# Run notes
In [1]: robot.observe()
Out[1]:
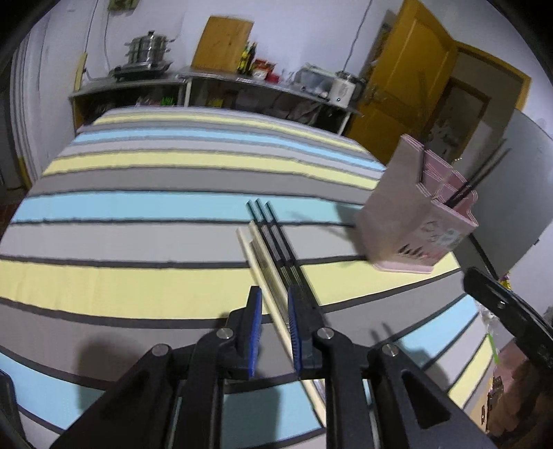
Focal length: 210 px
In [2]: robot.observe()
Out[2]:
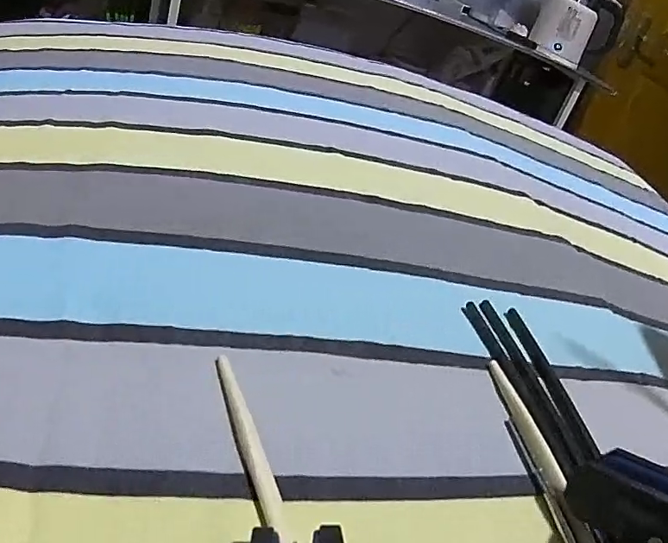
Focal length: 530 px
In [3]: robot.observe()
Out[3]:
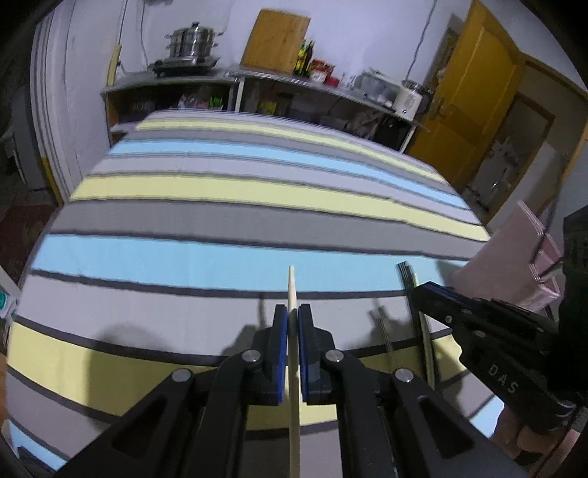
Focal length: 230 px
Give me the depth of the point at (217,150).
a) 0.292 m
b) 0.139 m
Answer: a
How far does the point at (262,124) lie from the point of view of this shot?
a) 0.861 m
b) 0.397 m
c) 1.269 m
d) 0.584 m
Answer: b
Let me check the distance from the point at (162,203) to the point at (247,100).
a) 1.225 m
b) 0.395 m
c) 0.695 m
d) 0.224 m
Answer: a
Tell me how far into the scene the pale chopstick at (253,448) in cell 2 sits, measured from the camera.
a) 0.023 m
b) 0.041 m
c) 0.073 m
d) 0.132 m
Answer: d
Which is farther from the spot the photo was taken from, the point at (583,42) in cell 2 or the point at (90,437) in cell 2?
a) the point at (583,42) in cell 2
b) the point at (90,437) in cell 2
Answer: a
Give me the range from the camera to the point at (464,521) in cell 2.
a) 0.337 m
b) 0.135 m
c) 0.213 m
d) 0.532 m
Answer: b
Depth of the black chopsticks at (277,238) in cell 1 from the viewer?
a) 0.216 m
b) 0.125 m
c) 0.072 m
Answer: a
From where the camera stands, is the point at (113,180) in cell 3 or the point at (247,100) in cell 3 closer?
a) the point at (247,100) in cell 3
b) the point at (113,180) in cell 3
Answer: b
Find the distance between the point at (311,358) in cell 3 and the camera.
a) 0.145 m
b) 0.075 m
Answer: b
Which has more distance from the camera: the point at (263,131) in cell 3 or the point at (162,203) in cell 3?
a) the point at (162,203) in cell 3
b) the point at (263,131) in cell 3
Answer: b
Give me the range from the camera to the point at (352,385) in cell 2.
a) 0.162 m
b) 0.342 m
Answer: a
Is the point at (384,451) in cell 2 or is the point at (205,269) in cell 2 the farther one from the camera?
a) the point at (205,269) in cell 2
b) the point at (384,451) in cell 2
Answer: a
